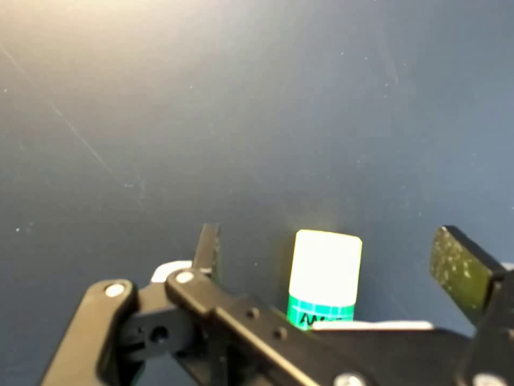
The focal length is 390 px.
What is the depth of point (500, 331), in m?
0.085
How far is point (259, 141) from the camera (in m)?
0.204
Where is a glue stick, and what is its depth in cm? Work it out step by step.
Position in the image: (326, 261)
Edge pixels: (290, 277), (357, 285)
Size in the image = √((357 − 290)² + (285 − 277)²) = 67 px
Real size ≈ 3.0 cm
Distance from the camera = focal length × real size ÷ size in the image = 390 × 3.0 ÷ 67 = 17.5 cm
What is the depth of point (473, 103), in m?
0.207
